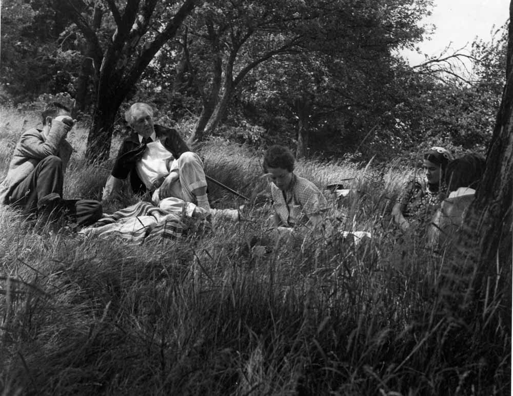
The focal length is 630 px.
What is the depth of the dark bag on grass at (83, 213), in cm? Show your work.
Edges: (66, 213), (102, 213)
True size ≈ 24.7 cm
Size in the image = 102 - 66 = 36 px
Depth = focal length · true size / size in the image = 630 · 24.7 / 36 = 432.2 cm
